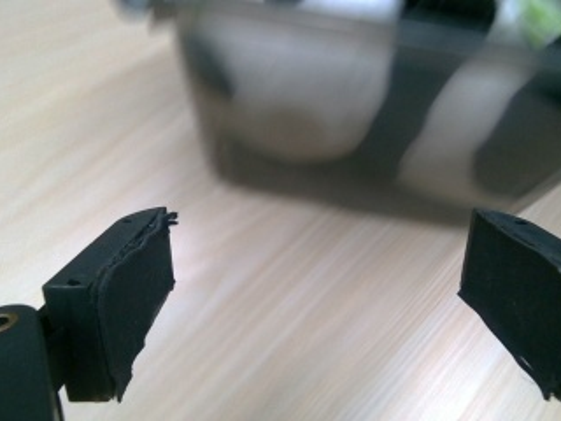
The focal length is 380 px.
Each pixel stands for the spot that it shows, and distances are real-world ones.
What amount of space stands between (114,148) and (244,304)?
140 millimetres

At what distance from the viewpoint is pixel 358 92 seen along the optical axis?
156 mm

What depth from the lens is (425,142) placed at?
6.88 inches

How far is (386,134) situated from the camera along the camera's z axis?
174 millimetres

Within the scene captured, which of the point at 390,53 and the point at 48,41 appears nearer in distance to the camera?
the point at 390,53

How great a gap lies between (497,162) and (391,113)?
58 mm

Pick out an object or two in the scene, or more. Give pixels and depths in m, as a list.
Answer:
- blurred bin wall (332,95): 0.161 m

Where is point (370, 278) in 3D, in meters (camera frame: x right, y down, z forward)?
(0.051, 0.038, 0.215)

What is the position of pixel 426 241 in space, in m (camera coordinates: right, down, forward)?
(0.089, 0.019, 0.231)

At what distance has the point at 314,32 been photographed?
13.6cm

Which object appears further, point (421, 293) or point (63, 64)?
point (63, 64)

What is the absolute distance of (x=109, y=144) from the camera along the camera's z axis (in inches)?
10.07

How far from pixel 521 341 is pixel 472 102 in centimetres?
10.4

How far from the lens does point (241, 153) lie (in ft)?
0.695

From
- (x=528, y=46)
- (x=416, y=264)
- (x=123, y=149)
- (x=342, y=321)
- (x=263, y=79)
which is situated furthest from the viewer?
(x=123, y=149)

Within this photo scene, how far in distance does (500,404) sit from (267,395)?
11.3cm

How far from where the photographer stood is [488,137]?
0.163 m

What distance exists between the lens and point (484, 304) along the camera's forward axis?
0.088 metres
